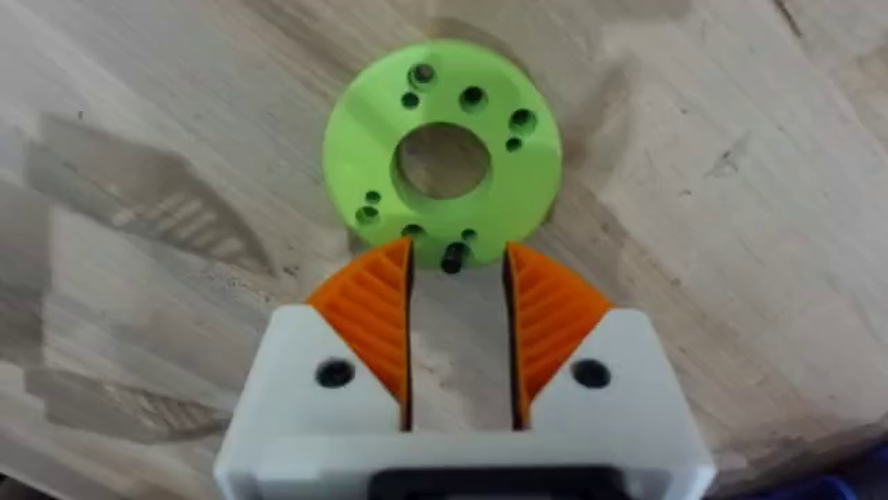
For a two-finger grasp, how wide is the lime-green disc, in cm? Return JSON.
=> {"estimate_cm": 8.6}
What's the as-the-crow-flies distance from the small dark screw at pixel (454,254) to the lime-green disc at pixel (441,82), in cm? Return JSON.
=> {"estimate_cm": 6.6}
